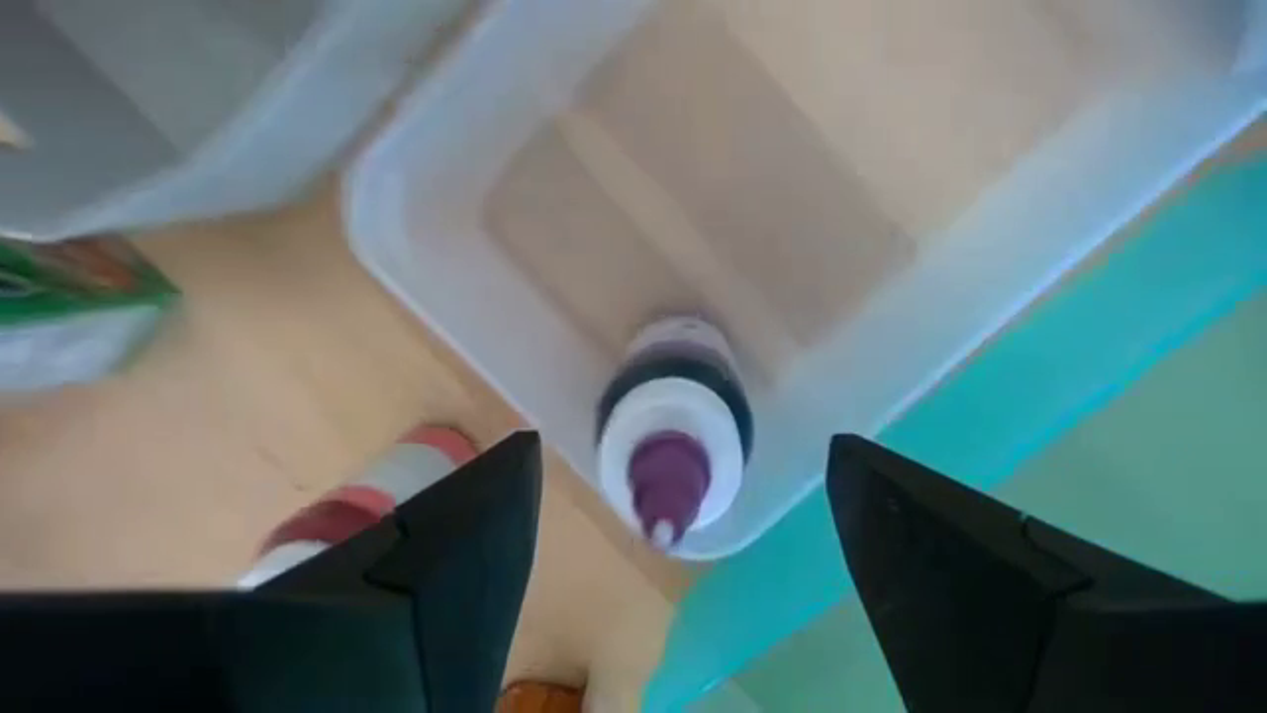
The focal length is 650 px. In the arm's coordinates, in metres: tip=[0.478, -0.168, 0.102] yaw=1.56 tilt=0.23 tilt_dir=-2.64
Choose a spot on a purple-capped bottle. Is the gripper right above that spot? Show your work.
Purple-capped bottle: pixel (674, 452)
Going straight down, the gripper lands at: (693, 455)
Gap right in the image ≈ -0.004 m
Gap up in the image ≈ 0.000 m
Image right, in the arm's axes = (cos(yaw), sin(yaw)) = (cos(1.56), sin(1.56)) = (0.011, 1.000)
Image up, in the arm's axes = (-sin(yaw), cos(yaw)) = (-1.000, 0.011)
Move = gap right * image right + gap up * image up = -0.004 * (0.011, 1.000) + 0.000 * (-1.000, 0.011) = (0.000, -0.004) m
Target = tip + move = (0.478, -0.168) + (0.000, -0.004) = (0.478, -0.172) m
Length of the move = sqrt(0.000^2 + (-0.004)^2) = 0.004 m
Lined up (within 0.02 m)? 0.004 < 0.02, so yes
